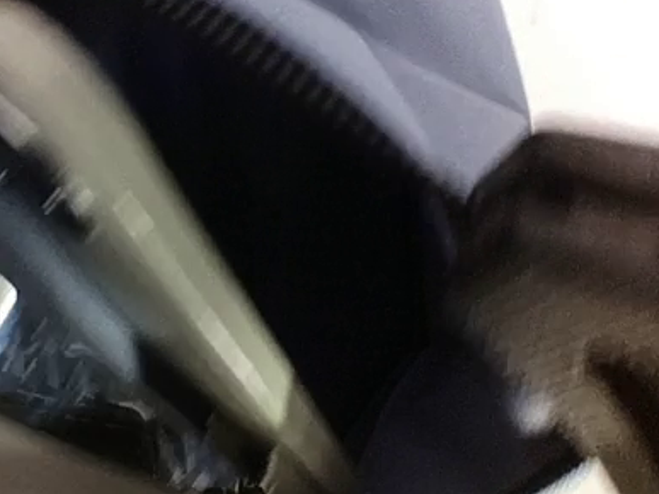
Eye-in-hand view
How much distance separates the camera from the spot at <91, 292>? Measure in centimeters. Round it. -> 8 cm
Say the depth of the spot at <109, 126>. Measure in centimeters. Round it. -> 6 cm
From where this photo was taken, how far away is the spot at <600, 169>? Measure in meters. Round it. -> 0.05 m
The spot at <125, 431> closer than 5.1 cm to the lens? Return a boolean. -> false
